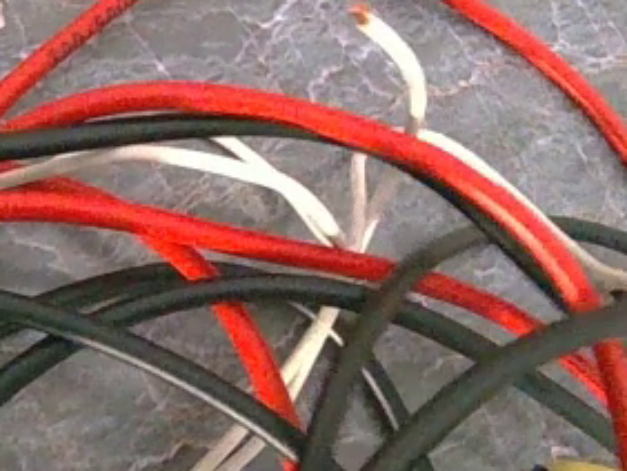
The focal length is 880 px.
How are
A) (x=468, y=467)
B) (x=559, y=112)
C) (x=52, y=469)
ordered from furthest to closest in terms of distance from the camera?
1. (x=559, y=112)
2. (x=468, y=467)
3. (x=52, y=469)

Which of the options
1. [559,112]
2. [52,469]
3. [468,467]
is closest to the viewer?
[52,469]

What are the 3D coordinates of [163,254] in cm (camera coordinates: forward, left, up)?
(10.7, 1.9, -0.2)

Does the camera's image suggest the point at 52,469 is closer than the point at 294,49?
Yes

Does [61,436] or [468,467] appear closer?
[61,436]

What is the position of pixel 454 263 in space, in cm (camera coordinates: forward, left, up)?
(13.6, -2.0, -0.4)

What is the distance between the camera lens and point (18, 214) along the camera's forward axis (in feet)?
0.319

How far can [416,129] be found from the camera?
13.9 cm

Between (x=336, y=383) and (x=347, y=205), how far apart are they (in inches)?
1.28

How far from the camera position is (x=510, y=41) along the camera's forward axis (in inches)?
5.91

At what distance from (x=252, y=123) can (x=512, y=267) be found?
2.03 inches

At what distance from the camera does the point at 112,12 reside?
4.65 inches

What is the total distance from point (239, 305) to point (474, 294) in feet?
0.109

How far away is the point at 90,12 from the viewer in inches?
4.58

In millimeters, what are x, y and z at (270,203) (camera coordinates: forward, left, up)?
(125, 6, 5)

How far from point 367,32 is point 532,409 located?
61 millimetres

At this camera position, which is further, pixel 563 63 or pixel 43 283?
pixel 563 63

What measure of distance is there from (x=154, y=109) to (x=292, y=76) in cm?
2.9

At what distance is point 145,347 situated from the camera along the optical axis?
100 mm

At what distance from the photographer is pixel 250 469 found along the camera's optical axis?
0.115m

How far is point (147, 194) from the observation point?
0.116 m

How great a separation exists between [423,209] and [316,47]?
2.9 cm

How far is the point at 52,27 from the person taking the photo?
0.115m
